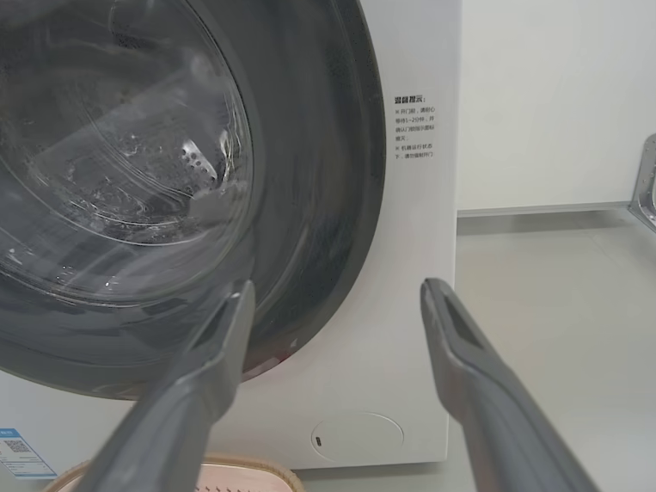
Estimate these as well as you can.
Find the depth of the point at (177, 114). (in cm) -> 36.4cm
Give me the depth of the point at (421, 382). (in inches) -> 17.8in
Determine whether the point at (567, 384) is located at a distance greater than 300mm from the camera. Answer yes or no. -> yes
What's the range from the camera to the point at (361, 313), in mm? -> 409mm
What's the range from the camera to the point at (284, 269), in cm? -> 36.8cm
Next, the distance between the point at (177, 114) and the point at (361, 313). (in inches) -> 9.3in
